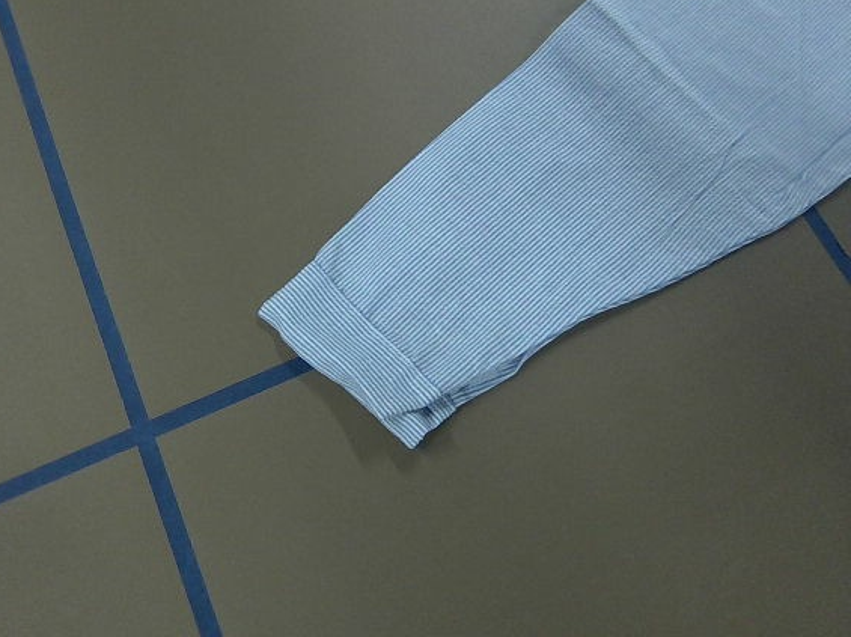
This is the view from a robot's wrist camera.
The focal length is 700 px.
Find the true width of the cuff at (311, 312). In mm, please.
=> I'd say 35 mm.
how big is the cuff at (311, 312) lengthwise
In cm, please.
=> Best guess, 11.1 cm.
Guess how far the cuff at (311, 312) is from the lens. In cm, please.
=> That's 38.4 cm.
